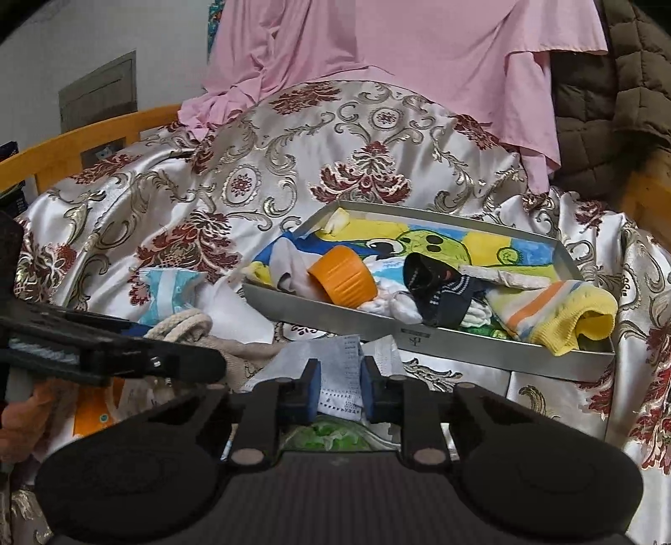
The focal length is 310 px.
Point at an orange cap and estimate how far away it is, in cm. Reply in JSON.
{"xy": [342, 282], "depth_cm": 25.8}
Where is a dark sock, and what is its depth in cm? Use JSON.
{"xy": [440, 289], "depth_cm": 23.5}
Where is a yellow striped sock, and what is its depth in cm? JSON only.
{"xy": [562, 312], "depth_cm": 20.3}
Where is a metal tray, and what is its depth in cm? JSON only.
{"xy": [482, 350], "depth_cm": 22.3}
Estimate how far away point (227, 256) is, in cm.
37.4
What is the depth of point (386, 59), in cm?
71.3
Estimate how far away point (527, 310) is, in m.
0.248
